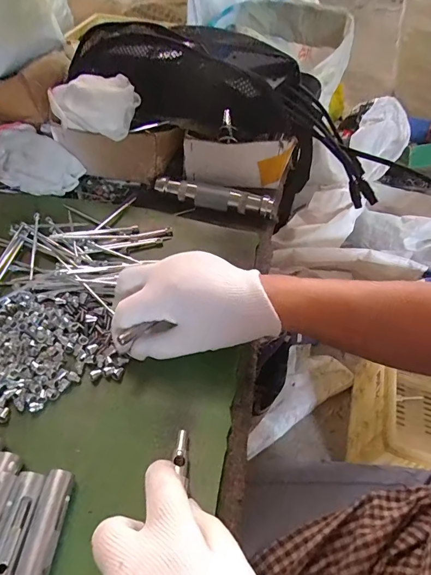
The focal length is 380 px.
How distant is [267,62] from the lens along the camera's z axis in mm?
426

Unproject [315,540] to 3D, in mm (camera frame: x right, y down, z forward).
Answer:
(87, 221, 328)

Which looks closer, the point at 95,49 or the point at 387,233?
the point at 95,49

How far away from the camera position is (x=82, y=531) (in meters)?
0.242

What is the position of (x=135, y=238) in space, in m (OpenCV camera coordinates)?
(-0.085, -0.052, 0.399)

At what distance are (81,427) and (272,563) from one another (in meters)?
0.204

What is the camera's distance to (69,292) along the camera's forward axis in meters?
0.351

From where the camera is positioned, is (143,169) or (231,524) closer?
(231,524)

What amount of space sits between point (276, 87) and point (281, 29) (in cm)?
47.1

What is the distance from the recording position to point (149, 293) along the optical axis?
0.902 ft

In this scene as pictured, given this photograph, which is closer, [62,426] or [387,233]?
[62,426]

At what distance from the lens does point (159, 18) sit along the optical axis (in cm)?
154.0

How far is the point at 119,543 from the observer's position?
18.7cm

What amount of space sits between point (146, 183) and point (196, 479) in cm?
34.0

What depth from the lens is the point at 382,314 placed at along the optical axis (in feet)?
1.027

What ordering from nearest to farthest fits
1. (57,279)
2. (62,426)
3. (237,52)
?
(62,426)
(57,279)
(237,52)

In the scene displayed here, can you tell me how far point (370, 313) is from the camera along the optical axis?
31.2 centimetres

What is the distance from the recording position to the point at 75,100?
1.326ft

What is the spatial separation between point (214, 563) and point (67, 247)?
1.017ft

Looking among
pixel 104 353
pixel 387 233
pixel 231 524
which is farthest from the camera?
pixel 387 233

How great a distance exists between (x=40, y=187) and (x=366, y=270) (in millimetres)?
512

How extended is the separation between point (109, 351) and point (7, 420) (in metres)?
0.087

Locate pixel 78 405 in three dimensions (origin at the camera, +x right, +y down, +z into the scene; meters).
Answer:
(-0.106, 0.091, 0.291)
